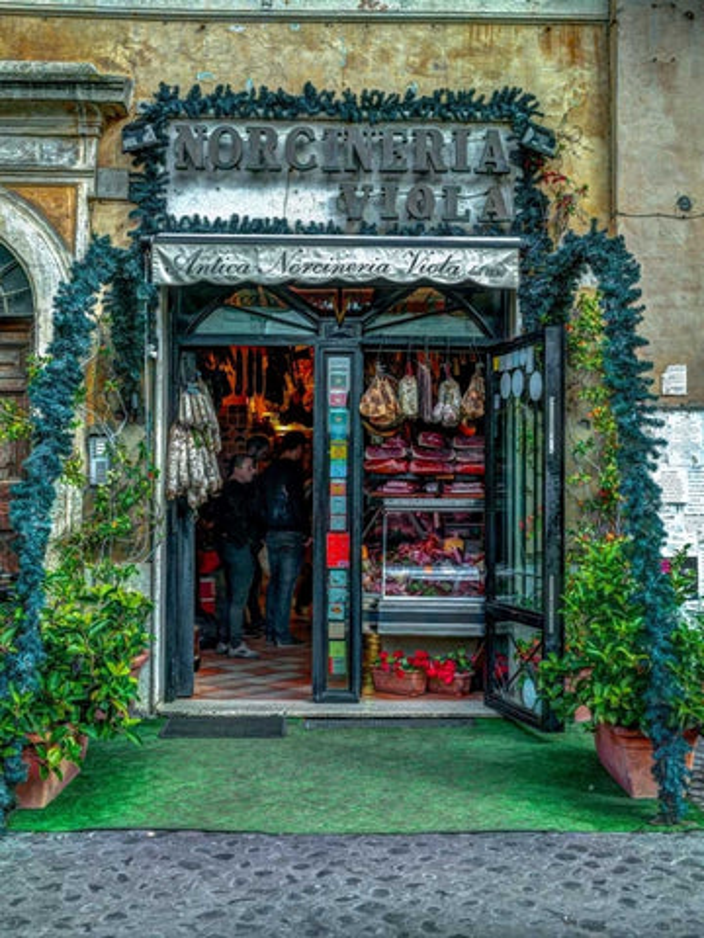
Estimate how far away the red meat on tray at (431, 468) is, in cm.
883.6
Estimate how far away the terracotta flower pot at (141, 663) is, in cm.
742.6
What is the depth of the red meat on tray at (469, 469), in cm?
880.5
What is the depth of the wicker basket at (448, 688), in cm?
851.6
